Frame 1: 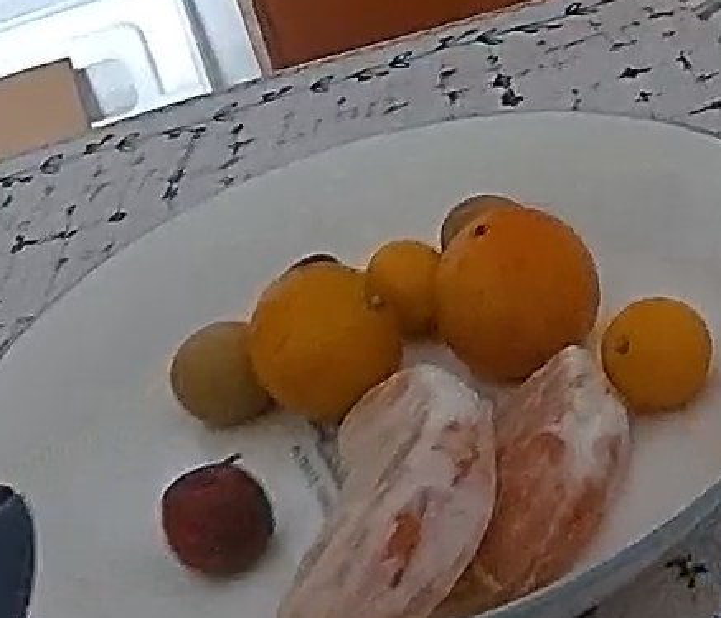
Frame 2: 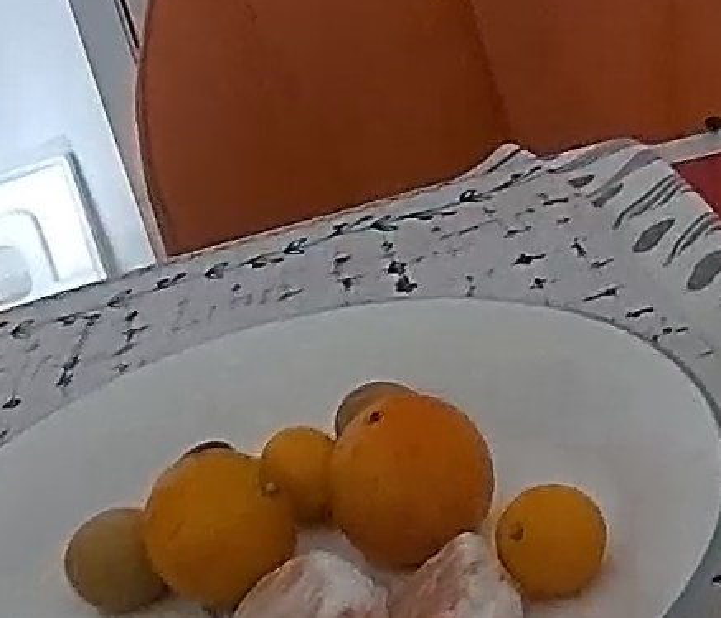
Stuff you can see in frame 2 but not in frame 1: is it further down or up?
Up
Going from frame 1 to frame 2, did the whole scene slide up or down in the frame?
Down
